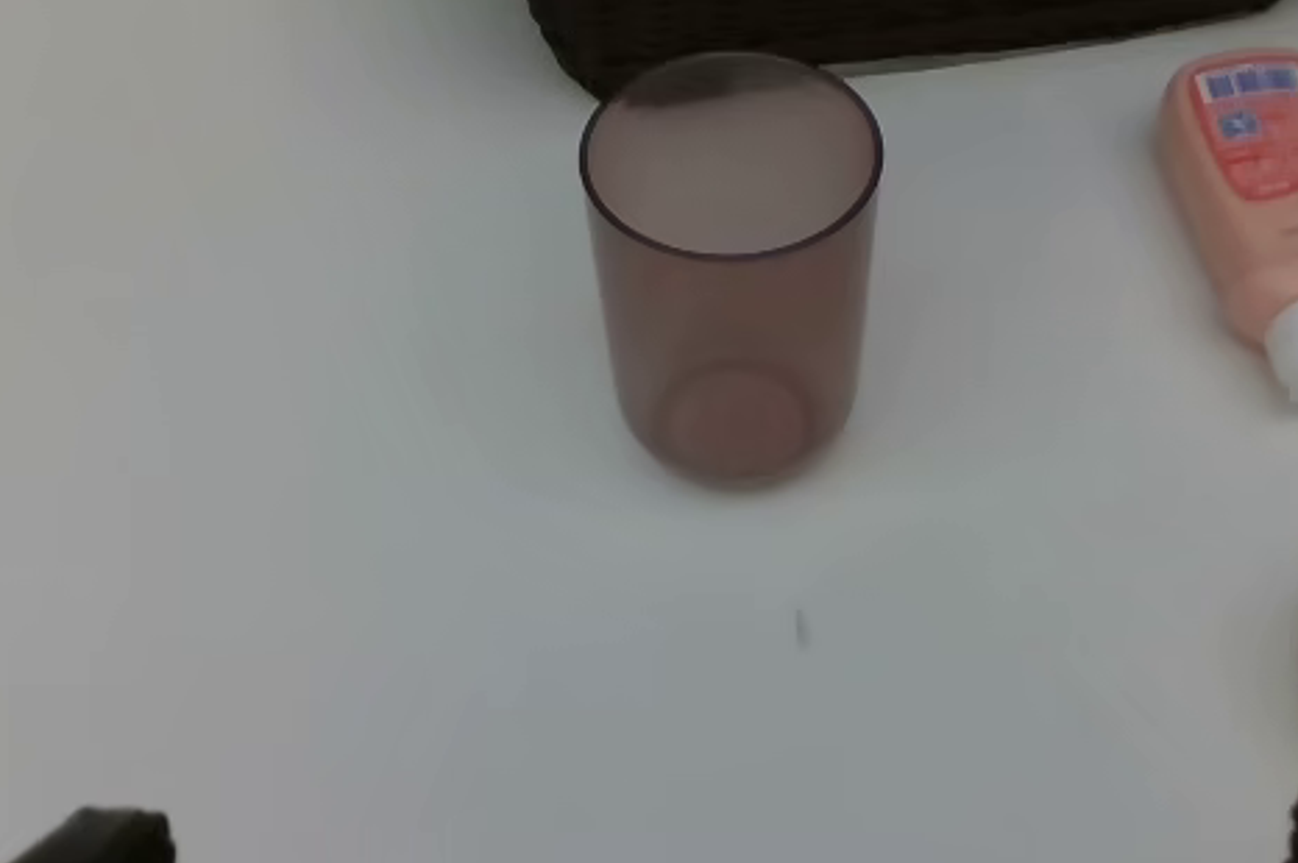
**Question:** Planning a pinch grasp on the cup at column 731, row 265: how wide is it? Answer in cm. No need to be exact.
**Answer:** 6 cm

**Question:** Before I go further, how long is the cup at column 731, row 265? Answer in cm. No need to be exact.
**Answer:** 11 cm

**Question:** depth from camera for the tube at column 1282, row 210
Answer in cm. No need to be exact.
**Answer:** 44 cm

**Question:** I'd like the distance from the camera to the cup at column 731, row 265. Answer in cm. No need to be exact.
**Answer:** 36 cm

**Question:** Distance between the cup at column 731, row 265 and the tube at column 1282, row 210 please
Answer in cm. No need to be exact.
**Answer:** 17 cm

